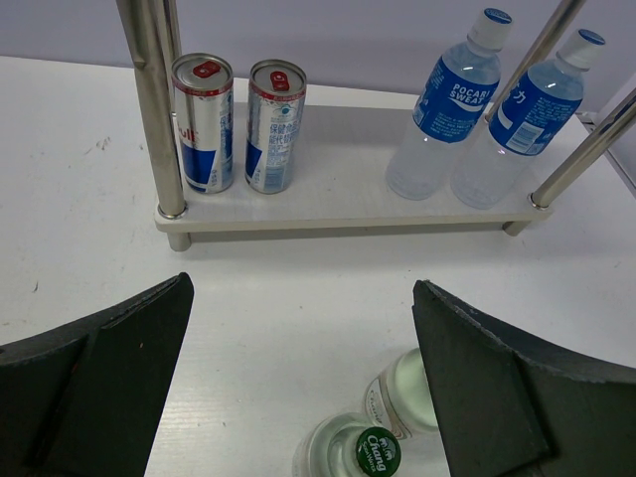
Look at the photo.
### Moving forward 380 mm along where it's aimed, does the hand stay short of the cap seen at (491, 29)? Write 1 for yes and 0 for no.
0

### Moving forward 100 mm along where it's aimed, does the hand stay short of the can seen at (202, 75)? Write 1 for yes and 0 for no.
1

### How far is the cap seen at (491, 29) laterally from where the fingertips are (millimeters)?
Right: 149 mm.

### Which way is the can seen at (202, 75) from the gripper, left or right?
Left.

